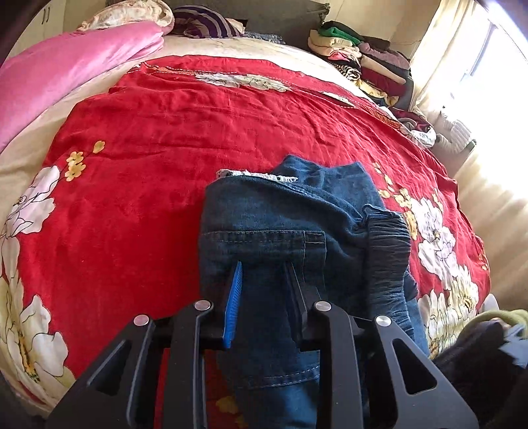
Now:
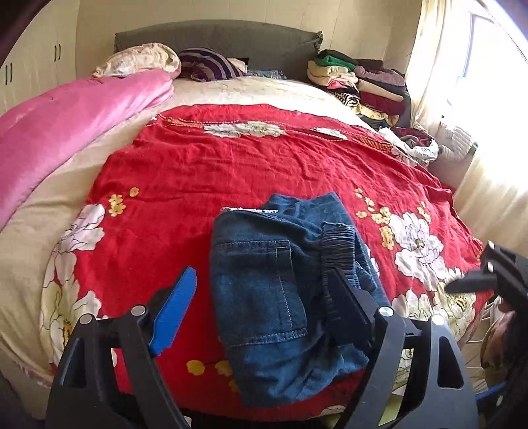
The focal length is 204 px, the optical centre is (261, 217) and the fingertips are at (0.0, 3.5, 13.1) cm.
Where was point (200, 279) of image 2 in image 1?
[185, 276]
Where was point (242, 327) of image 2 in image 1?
[258, 356]
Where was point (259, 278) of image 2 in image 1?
[275, 285]
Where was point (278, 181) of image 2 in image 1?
[289, 140]
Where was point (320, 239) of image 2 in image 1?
[366, 232]
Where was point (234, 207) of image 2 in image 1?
[237, 169]
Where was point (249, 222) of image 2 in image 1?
[261, 195]
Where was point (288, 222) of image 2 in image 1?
[322, 199]
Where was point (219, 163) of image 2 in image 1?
[214, 111]
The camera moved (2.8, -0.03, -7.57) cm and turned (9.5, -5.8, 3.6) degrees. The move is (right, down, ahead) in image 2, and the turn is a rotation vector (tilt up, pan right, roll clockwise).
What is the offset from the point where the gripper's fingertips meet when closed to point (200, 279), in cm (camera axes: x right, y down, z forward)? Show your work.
In image 1: (185, 276)
Lens distortion: small
With the camera's turn undone = (185, 276) rotated by (-9.5, 5.8, -3.6) degrees = (209, 317)
Parallax in y = 317 - 279 = 38 px
Pixels from centre = 317 - 217 = 100 px
Depth = (focal length · move down - pixels from centre · move ahead) / parallax = (204 · (-0.03) - 100 · (-7.57)) / 38 = (-6.12 - (-757)) / 38 = 750.88 / 38 = 19.8 cm
Right of the camera ≈ -6.4 cm
Down from the camera ≈ 6.4 cm
From the fingertips = (right, down, depth) - fingertips = (-6.4, 6.4, 19.8) - (0.0, 3.5, 13.1) = (-6.4, 2.9, 6.7) cm
Between the fingers? no
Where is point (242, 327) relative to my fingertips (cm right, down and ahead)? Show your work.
In image 1: (258, 356)
Lens distortion: too large to triangulate
Depth by eye ≈ 14.5 cm
Right of the camera ≈ -1.5 cm
Down from the camera ≈ 8.7 cm
From the fingertips = (right, down, depth) - fingertips = (-1.5, 8.7, 14.5) - (0.0, 3.5, 13.1) = (-1.5, 5.2, 1.4) cm
Between the fingers? no
